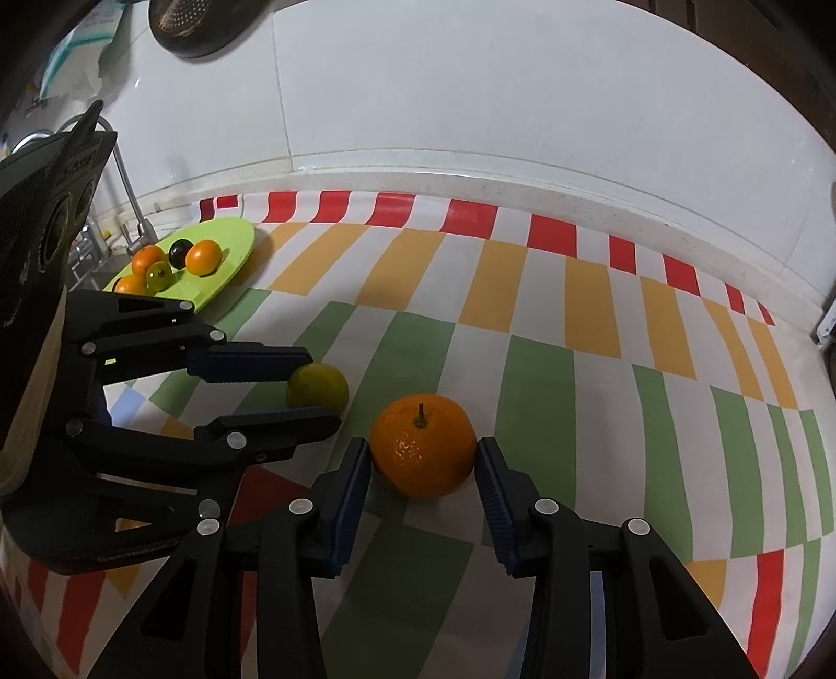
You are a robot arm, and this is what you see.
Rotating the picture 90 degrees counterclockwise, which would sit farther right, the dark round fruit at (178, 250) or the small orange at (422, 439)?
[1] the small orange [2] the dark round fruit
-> [1] the small orange
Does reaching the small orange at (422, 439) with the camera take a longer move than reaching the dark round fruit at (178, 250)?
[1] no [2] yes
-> [1] no
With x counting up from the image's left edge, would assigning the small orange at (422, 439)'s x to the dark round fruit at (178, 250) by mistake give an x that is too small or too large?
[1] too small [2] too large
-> [2] too large
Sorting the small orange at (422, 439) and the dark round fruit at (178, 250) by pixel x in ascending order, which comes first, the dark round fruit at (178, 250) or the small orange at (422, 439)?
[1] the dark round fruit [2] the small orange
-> [1] the dark round fruit
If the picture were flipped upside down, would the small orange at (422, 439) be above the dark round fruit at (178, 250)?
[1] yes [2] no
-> [1] yes
